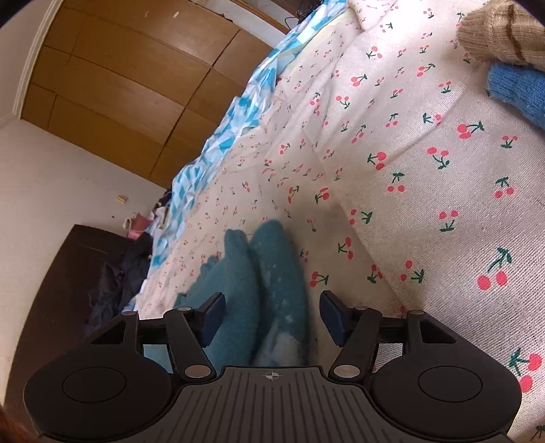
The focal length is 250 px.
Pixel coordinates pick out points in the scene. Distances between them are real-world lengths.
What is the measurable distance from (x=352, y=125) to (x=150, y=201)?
221.0 centimetres

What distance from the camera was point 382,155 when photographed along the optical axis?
14.2cm

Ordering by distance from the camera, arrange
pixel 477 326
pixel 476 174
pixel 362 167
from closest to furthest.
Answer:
pixel 477 326 < pixel 476 174 < pixel 362 167

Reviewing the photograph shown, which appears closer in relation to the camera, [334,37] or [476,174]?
[476,174]

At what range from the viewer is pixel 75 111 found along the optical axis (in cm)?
156.6

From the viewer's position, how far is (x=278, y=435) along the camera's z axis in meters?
0.04

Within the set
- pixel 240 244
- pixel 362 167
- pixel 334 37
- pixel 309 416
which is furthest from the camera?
pixel 334 37

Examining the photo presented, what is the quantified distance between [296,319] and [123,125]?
7.680 ft

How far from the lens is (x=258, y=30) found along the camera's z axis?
1.61 metres

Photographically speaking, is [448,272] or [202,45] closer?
[448,272]

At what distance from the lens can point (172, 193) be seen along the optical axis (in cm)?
116.2

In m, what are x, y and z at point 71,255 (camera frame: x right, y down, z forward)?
(-1.190, 0.112, 1.137)

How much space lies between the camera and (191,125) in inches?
75.75

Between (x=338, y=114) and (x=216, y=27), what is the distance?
6.448ft

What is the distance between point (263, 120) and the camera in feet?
1.44

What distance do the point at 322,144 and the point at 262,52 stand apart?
6.409 feet

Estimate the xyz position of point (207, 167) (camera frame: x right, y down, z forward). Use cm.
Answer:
(-18.5, -18.9, 67.1)

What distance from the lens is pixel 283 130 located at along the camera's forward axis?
30.1cm

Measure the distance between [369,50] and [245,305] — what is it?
0.25 meters

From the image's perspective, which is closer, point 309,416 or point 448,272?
point 309,416

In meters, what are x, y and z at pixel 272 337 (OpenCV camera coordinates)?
(-0.001, 0.062, 0.147)

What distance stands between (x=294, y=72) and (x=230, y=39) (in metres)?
1.71

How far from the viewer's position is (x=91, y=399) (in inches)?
1.51
